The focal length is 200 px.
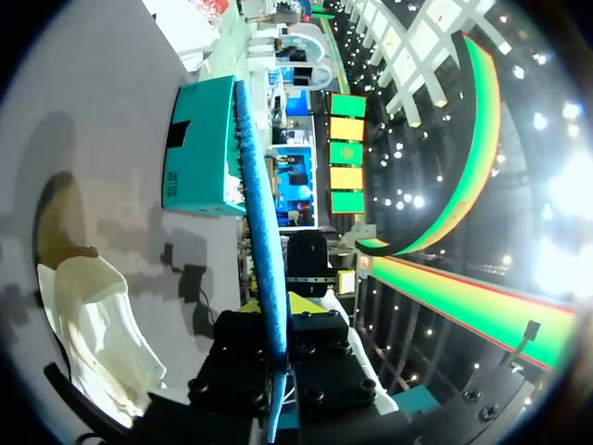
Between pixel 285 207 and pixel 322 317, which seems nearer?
pixel 322 317

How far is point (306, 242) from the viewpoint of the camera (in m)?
0.31

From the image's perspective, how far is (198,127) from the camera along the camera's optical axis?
334 mm

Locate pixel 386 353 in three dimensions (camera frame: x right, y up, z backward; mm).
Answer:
(3695, -4998, -5407)

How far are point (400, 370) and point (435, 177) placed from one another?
6.59 metres

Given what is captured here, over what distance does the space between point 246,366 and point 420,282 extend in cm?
593.7

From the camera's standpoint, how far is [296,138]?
743.7 centimetres

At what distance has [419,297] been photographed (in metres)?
4.32

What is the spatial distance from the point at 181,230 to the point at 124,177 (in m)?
0.21

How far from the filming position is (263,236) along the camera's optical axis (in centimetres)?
7.0

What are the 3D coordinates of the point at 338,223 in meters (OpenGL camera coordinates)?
(2.066, -0.132, -7.910)

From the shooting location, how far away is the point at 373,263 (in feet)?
21.74

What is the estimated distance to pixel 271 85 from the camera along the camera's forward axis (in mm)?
4849

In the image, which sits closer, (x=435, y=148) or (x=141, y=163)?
(x=141, y=163)

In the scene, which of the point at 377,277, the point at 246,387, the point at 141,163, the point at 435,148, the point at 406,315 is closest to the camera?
the point at 246,387

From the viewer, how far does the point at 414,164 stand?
5205mm

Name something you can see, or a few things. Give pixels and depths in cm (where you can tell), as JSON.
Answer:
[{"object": "shoe", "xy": [94, 335]}, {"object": "insole", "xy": [261, 213], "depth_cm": 7.1}]

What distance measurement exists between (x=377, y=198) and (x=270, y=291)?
7975 mm
